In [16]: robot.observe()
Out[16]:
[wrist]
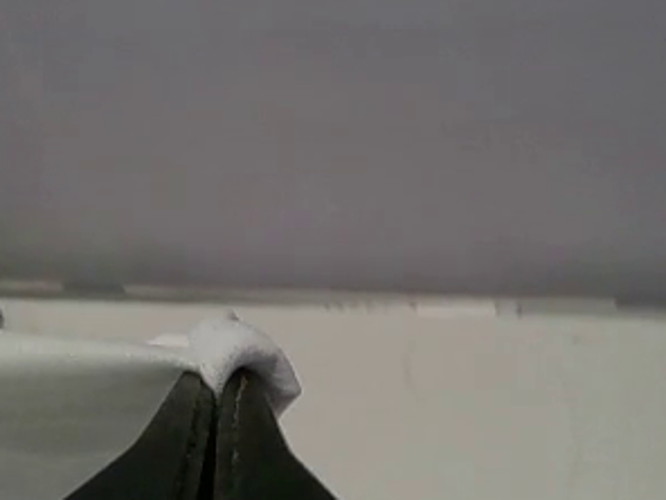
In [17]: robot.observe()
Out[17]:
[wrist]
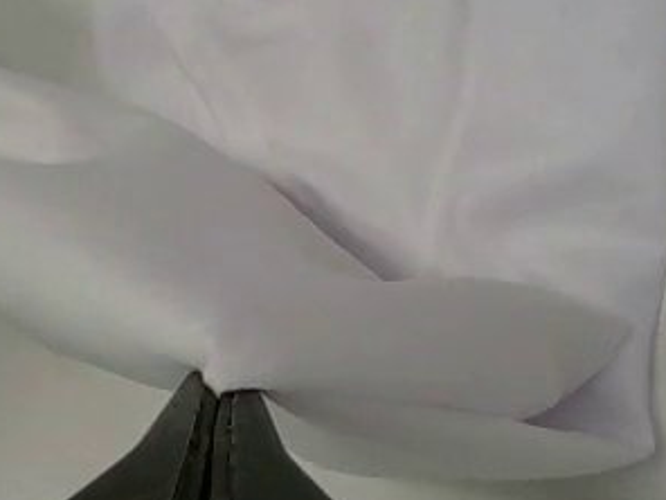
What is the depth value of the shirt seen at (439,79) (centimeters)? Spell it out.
Thirty centimetres.
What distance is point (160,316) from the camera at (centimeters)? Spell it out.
Seventeen centimetres.
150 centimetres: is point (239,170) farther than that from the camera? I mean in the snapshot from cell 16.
No.
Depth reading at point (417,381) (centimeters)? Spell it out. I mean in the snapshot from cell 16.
Seventy centimetres.
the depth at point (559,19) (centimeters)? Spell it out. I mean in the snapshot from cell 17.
Twenty-nine centimetres.
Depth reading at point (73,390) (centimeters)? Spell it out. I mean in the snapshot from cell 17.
Thirty-nine centimetres.
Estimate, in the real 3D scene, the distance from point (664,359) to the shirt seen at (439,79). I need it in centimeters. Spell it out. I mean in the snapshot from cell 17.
Twelve centimetres.
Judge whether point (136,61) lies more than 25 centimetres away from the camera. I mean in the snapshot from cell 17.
Yes.
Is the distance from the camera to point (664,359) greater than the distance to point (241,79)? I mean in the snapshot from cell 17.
No.
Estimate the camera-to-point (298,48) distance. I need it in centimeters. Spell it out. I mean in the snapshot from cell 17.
Thirty-three centimetres.
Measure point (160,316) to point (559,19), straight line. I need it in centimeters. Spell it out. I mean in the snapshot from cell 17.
Eighteen centimetres.
